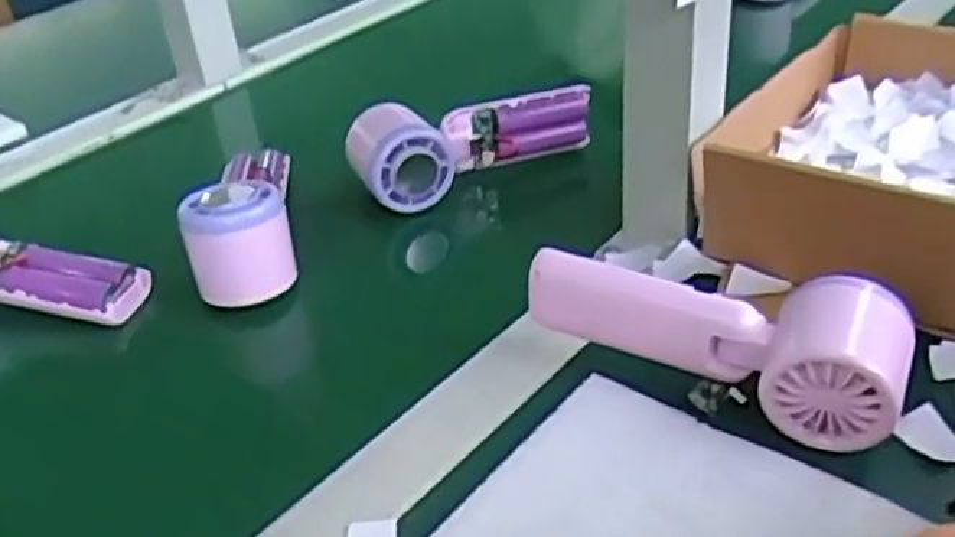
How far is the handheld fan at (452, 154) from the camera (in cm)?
62.3
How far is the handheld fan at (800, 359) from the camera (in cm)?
42.4
